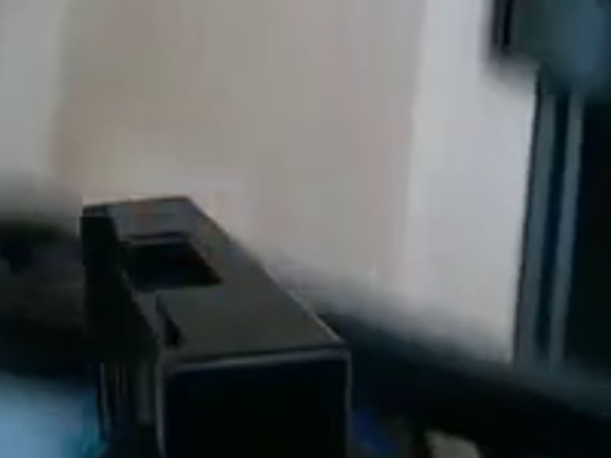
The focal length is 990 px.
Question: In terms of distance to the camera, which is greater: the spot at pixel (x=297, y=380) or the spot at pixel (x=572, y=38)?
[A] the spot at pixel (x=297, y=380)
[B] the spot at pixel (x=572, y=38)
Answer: [B] the spot at pixel (x=572, y=38)

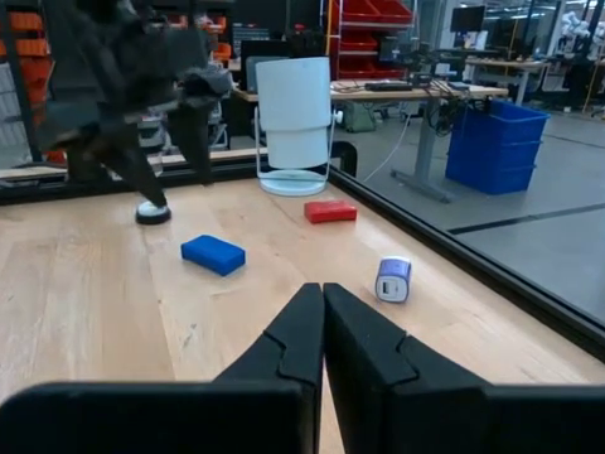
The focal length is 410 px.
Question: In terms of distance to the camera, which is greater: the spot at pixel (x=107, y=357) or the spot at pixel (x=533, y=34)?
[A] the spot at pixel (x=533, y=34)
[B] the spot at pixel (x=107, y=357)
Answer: [A] the spot at pixel (x=533, y=34)

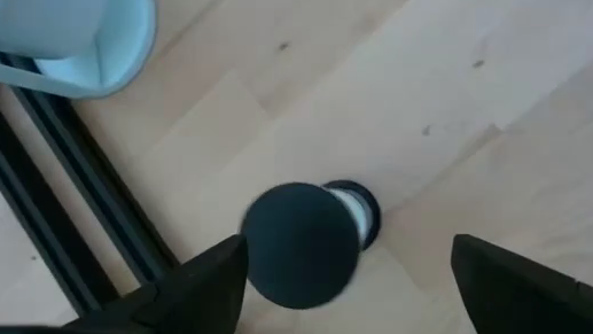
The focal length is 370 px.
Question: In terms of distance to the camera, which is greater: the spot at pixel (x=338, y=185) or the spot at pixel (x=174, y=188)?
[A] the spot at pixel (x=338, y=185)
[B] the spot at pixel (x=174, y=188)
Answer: [B] the spot at pixel (x=174, y=188)

